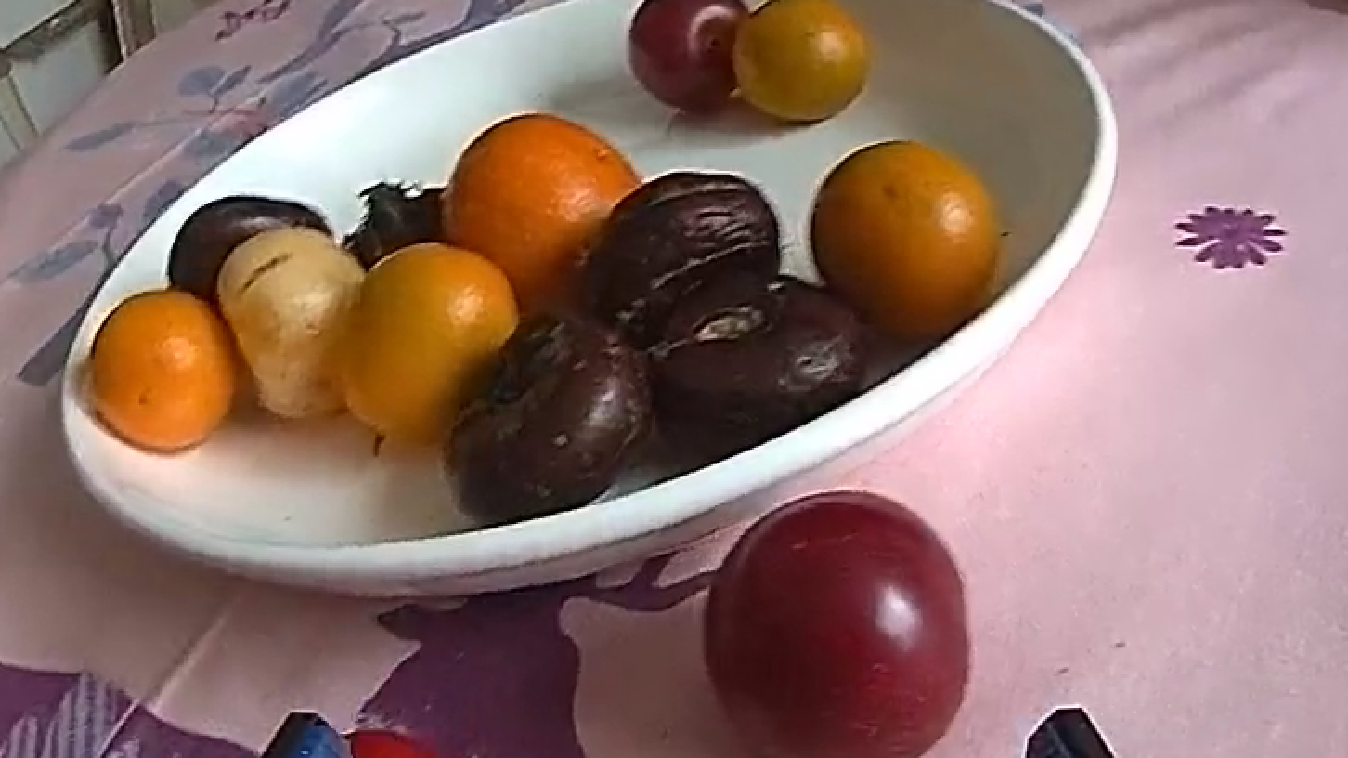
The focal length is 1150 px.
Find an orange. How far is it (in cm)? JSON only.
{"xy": [907, 236], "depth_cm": 20.3}
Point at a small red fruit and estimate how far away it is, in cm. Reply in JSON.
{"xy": [834, 614], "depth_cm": 14.9}
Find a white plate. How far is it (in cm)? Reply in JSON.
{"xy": [979, 77], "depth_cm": 27.6}
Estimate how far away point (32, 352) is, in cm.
35.0
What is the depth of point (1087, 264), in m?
0.241
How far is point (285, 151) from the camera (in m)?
0.332
